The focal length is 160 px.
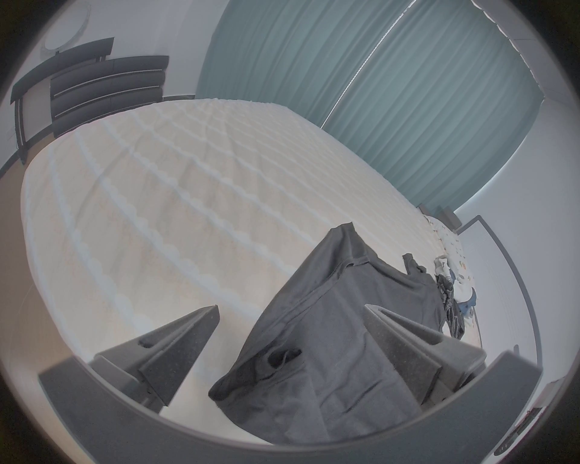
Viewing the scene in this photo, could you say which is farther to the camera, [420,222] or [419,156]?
[419,156]

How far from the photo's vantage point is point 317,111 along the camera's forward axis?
1.222m

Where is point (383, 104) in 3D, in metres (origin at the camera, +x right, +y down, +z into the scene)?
(0.813, -1.102, 0.990)

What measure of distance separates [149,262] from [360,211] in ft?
1.602

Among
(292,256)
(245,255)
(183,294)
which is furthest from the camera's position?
(292,256)

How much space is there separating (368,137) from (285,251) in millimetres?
1532

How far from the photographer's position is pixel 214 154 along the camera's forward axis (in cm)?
28.6

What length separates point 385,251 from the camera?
14.90 inches

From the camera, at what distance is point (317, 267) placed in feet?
0.751

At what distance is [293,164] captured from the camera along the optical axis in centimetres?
41.4

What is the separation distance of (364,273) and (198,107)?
0.682 metres

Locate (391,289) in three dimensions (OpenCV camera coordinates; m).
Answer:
(0.221, 0.126, 0.293)

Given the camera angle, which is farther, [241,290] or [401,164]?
[401,164]

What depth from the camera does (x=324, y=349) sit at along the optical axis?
0.163 metres

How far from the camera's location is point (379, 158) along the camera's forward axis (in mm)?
1294

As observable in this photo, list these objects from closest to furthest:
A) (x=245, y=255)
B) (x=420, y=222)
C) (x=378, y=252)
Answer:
(x=245, y=255)
(x=378, y=252)
(x=420, y=222)

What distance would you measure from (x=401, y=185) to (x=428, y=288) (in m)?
1.384

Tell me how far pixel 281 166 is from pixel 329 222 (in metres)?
0.184

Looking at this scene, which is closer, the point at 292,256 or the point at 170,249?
the point at 170,249

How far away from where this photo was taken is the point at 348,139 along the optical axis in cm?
130.4

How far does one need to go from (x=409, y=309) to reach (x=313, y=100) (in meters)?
1.646

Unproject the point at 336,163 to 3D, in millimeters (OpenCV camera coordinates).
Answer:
(204, -292, 625)

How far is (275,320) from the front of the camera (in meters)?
0.161
